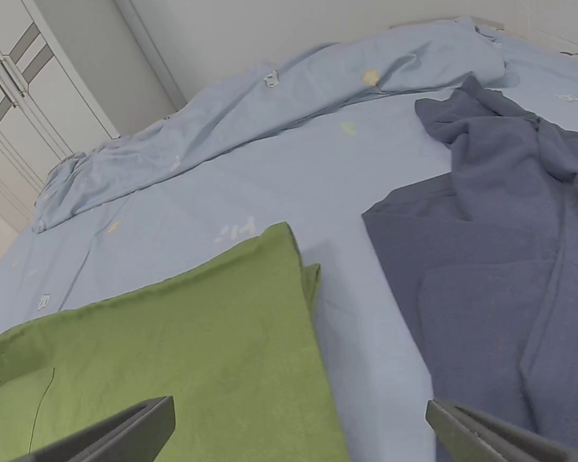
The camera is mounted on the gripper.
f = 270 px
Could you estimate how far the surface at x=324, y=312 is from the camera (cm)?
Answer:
Somewhere near 19.7 centimetres.
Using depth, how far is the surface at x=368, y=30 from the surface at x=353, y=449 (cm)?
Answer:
They're about 151.6 centimetres apart.
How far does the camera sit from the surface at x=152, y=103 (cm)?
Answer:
Somewhere near 131.5 centimetres.
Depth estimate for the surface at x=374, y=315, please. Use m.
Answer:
Approximately 0.182 metres.
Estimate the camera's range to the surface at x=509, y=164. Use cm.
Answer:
Close to 20.7 centimetres.
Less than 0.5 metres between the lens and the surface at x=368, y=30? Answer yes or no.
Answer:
no
